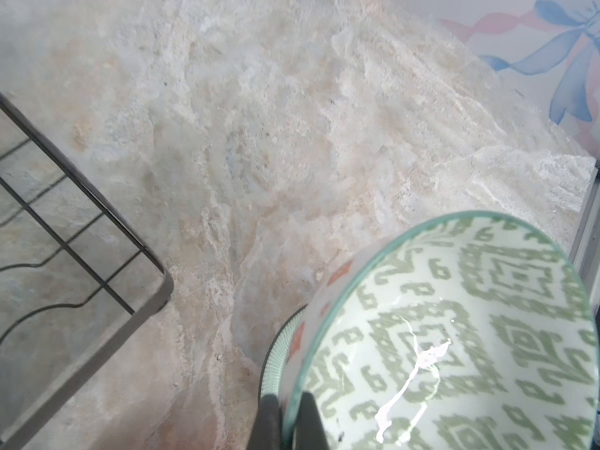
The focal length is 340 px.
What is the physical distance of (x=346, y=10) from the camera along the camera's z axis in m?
0.375

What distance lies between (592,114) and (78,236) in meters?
0.589

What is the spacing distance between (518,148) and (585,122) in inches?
5.72

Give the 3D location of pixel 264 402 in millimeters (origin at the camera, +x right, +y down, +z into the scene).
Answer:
(-10, 44, 90)

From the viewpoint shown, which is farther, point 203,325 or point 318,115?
point 318,115

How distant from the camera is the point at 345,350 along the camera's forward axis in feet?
0.468

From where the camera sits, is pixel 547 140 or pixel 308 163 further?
pixel 547 140

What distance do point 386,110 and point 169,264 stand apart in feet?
0.839

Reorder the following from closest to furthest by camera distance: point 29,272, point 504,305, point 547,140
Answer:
point 504,305
point 29,272
point 547,140

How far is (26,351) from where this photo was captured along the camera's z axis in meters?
0.212

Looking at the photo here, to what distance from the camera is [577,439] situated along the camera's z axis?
132mm

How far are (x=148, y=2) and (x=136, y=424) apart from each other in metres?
0.333

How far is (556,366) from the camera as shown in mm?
137

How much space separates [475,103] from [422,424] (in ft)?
1.156

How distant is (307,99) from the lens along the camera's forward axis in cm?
32.9

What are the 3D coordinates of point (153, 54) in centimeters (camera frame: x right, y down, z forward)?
(-13.3, -14.4, 29.4)

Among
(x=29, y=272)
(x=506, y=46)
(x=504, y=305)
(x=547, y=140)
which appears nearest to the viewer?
(x=504, y=305)

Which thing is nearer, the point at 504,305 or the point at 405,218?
the point at 504,305

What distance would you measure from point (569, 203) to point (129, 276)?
0.457 meters

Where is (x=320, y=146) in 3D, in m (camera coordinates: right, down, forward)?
(0.018, -0.069, 0.318)

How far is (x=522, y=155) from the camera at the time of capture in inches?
15.38

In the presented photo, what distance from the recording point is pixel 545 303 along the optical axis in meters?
0.134

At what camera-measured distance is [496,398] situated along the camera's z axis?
148 millimetres
